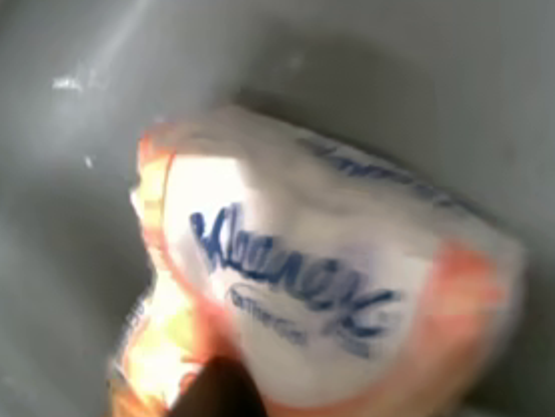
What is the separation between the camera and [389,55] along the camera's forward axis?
9.6 centimetres

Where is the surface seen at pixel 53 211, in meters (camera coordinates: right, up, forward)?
(-0.042, 0.000, 0.124)

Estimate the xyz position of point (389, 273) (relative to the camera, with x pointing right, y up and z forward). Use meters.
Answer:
(0.013, -0.007, 0.074)

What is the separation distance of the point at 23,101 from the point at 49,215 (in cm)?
2.2

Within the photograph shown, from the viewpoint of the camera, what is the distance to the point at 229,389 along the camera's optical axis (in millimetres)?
84

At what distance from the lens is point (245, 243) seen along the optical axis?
0.080 meters

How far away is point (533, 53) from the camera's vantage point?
89mm

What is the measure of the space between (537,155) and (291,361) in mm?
47

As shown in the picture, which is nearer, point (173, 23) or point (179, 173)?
point (179, 173)

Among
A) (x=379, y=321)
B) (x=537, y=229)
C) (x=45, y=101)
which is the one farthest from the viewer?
(x=45, y=101)

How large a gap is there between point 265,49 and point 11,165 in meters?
0.053

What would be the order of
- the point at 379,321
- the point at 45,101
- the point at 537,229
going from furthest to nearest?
the point at 45,101 → the point at 537,229 → the point at 379,321

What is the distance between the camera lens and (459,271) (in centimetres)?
7.5

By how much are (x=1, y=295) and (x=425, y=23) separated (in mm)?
97

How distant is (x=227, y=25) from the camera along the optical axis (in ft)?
0.344

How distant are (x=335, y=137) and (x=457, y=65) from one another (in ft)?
0.071

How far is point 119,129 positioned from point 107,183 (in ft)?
0.034

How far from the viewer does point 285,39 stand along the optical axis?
0.102m

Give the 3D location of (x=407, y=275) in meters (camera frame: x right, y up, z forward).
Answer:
(0.015, -0.007, 0.073)

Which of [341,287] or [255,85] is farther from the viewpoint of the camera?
[255,85]

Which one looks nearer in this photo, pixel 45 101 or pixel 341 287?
pixel 341 287

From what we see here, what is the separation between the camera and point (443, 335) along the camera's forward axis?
0.243 ft

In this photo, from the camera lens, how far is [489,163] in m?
0.094
